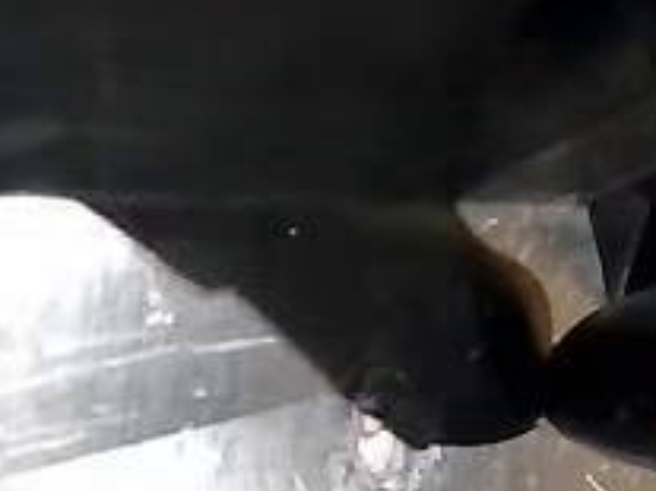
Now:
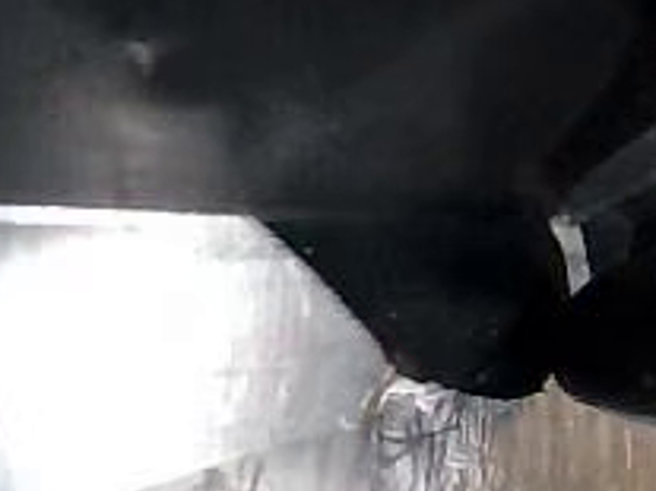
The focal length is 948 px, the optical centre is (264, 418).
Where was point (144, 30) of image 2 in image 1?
moved
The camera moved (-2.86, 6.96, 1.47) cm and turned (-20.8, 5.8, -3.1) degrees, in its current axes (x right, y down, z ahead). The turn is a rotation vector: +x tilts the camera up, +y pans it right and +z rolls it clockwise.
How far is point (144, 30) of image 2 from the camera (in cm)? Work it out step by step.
Match in image 1: it moved, so can't triangulate
Estimated depth ~ 8.6 cm
